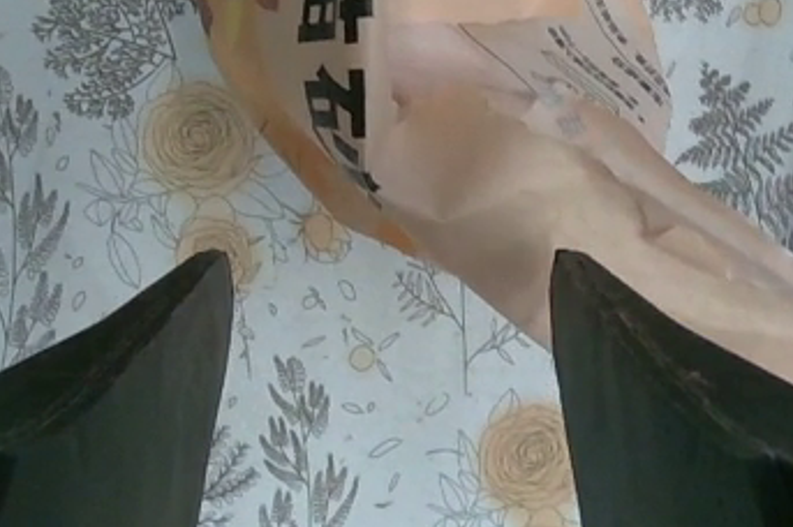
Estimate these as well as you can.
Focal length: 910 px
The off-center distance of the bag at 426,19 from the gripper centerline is 0.7 centimeters right.
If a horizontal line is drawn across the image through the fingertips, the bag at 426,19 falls above it.
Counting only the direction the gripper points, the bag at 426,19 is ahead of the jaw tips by 6.3 centimeters.
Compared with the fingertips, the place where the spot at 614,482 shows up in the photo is lower.
